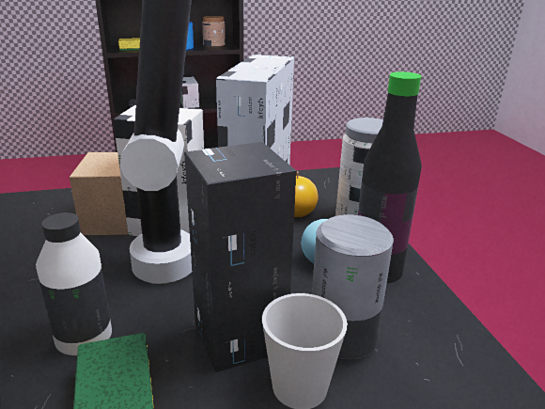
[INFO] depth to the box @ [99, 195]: 0.61 m.
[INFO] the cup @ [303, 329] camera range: 0.42 m.
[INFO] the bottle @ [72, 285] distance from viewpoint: 0.41 m.
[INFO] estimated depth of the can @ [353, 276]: 0.40 m.
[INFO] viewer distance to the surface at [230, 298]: 0.40 m.
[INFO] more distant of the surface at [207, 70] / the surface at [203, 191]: The surface at [207, 70].
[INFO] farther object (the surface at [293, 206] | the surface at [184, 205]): The surface at [184, 205].
